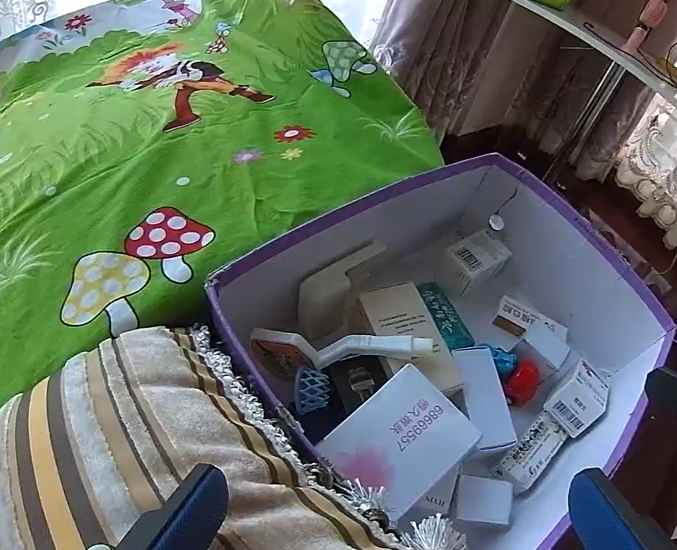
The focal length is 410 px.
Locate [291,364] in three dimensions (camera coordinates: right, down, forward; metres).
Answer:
(-0.033, 0.061, 0.280)

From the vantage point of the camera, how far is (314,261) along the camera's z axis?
0.306m

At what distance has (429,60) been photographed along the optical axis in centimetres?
99.1

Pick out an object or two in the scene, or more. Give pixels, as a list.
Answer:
- striped cushion (149, 502)

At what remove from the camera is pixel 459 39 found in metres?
0.981

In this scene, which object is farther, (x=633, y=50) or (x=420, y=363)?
(x=633, y=50)

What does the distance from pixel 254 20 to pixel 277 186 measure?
317 mm

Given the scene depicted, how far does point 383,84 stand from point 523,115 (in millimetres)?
1413

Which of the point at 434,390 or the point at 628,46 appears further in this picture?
the point at 628,46

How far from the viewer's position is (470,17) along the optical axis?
3.051 ft

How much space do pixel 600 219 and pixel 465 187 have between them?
1519 millimetres

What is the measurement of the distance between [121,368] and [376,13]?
44.57 inches

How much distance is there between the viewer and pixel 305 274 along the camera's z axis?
12.14 inches

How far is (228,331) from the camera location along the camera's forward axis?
21.6cm

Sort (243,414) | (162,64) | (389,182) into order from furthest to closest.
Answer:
(162,64) > (389,182) > (243,414)

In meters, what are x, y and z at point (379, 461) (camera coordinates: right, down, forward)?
(0.022, 0.107, 0.220)

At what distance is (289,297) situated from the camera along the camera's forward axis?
313mm

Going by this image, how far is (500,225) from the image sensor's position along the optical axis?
0.414 metres
